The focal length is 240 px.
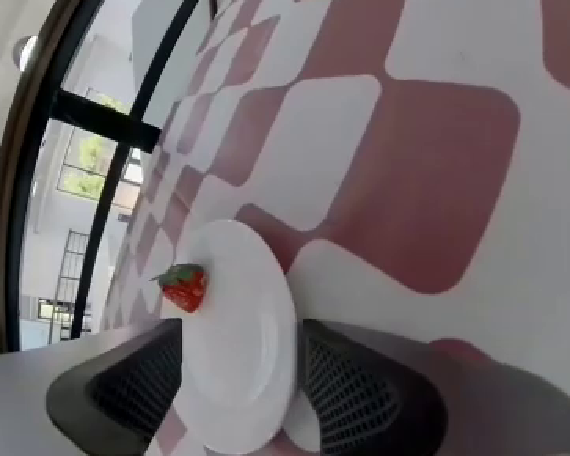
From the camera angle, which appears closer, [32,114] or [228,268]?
[228,268]

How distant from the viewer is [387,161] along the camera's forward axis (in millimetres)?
99

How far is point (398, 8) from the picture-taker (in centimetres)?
9.8

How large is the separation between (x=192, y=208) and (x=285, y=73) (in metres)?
0.145

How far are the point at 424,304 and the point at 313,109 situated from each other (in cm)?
11.5

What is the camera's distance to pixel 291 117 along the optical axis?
144 millimetres

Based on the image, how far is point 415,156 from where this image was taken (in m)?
0.091

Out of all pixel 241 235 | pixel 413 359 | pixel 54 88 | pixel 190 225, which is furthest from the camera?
pixel 54 88

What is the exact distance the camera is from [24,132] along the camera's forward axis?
0.809 ft

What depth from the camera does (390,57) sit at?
0.101m

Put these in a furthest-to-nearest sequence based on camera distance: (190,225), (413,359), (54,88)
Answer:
1. (54,88)
2. (190,225)
3. (413,359)

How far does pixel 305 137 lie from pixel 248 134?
0.198 feet

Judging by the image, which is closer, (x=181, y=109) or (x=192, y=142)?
(x=192, y=142)

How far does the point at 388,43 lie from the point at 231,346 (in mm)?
200

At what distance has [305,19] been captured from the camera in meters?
0.149

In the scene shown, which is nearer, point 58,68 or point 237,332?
point 237,332

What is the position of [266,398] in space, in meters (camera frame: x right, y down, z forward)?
(-0.008, 0.098, 0.123)

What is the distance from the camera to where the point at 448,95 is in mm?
83

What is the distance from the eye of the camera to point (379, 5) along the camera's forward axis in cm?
10.6

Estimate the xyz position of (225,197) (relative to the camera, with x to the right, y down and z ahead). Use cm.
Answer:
(-4.6, -2.4, 17.9)

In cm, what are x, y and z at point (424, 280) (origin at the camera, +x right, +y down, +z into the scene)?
(5.1, 2.0, 8.3)

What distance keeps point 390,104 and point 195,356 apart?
0.200m

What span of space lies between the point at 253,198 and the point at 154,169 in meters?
0.269
